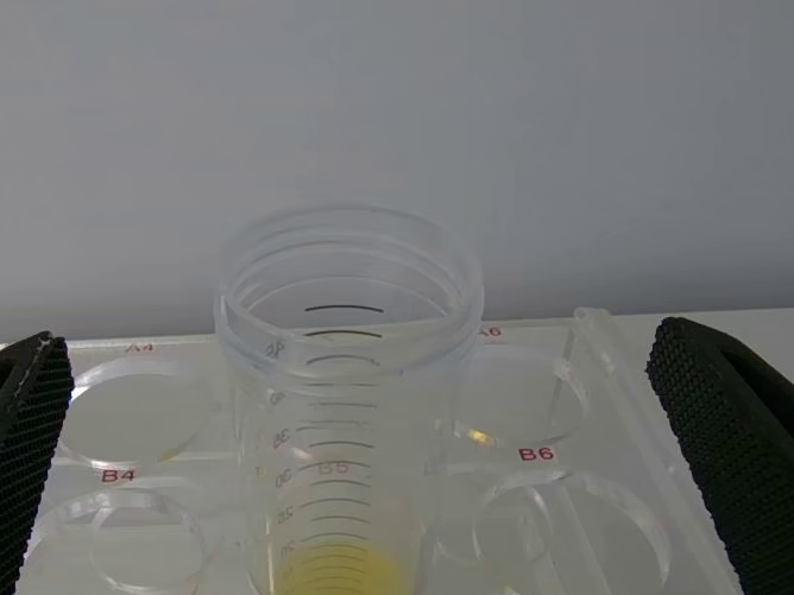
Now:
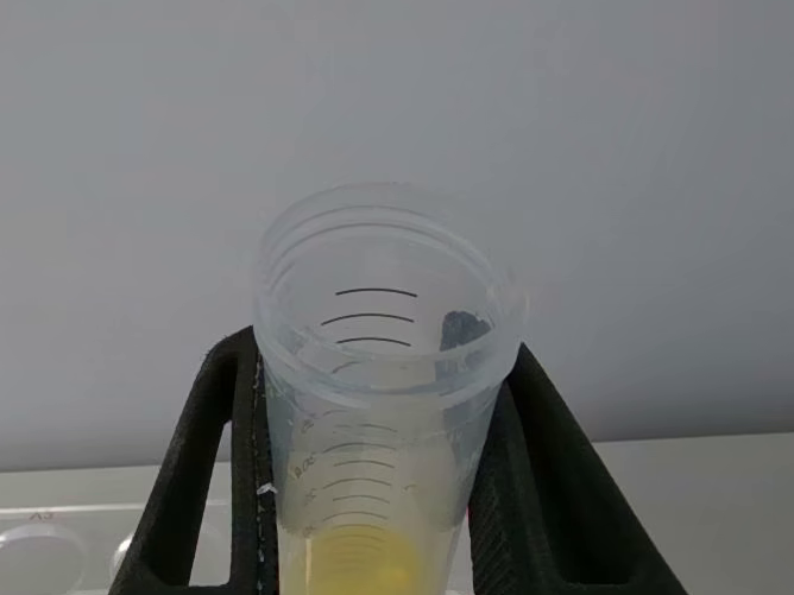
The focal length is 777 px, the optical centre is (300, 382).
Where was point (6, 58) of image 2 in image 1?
out of view
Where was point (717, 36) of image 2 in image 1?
out of view
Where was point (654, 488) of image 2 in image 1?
hidden
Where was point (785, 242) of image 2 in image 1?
out of view
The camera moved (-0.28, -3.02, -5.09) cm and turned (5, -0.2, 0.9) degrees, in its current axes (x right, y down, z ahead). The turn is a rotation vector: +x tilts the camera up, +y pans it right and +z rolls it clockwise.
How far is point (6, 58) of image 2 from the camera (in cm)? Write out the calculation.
In image 1: out of view, so can't triangulate
Depth by eye ≈ 25.1 cm
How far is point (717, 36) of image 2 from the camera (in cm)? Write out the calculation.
In image 1: out of view, so can't triangulate
Depth by eye ≈ 26.5 cm
